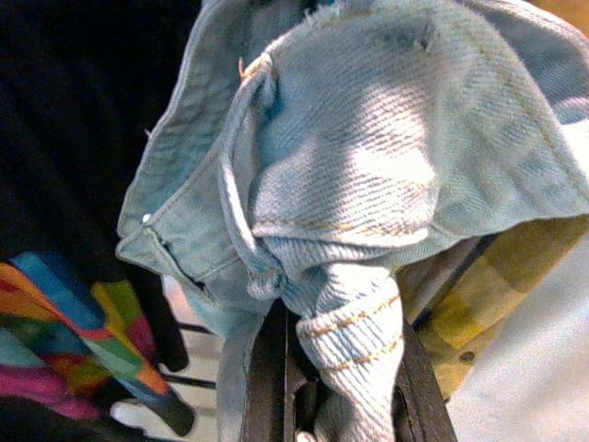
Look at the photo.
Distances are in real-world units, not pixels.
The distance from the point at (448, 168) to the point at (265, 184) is 1.4 in.
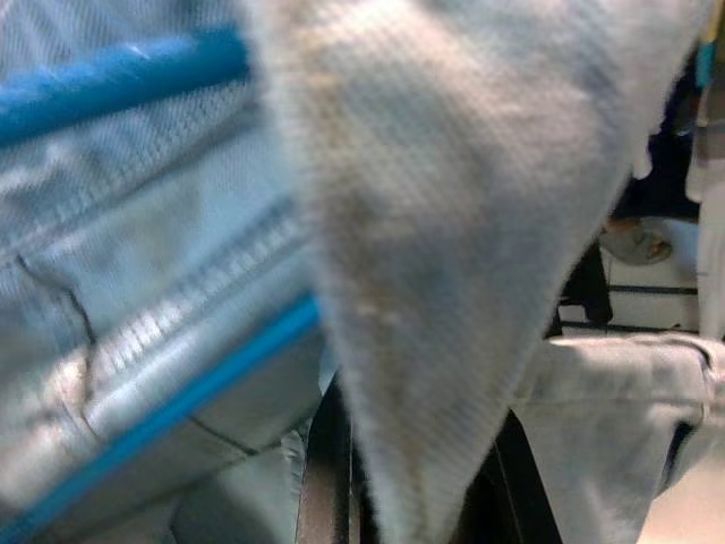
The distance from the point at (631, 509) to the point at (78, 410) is 5.7 in.
